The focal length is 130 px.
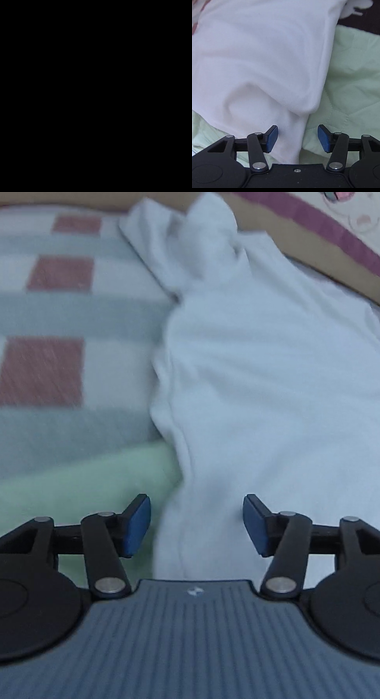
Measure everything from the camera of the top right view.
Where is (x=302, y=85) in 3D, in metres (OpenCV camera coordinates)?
(0.017, -0.009, 0.135)

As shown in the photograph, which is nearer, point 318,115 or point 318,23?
point 318,23

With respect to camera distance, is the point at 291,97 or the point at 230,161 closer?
the point at 230,161

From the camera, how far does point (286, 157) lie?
0.464 feet

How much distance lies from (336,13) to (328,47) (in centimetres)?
5.0

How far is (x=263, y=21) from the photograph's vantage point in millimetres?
187

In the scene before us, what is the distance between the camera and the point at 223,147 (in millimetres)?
82

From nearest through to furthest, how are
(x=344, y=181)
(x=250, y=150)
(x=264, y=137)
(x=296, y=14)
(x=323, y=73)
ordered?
(x=344, y=181)
(x=250, y=150)
(x=264, y=137)
(x=323, y=73)
(x=296, y=14)

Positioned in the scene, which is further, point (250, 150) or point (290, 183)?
point (250, 150)

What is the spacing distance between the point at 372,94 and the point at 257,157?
0.156 metres

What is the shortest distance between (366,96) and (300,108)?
9.3cm

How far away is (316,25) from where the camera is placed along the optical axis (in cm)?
13.8

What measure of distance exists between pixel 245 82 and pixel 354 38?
0.173m

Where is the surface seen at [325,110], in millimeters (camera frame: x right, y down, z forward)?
(51, 22, 164)

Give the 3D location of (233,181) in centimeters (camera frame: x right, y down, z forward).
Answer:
(-2.4, 3.7, 4.3)

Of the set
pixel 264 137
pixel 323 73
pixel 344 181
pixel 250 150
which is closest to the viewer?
pixel 344 181

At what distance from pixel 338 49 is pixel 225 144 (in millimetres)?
174

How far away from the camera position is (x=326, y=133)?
0.102 metres

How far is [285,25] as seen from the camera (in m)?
0.159

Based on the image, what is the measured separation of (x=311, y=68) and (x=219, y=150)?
11.5cm

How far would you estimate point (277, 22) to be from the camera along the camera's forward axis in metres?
0.167

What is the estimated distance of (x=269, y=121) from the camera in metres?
0.160

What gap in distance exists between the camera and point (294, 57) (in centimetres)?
14.7
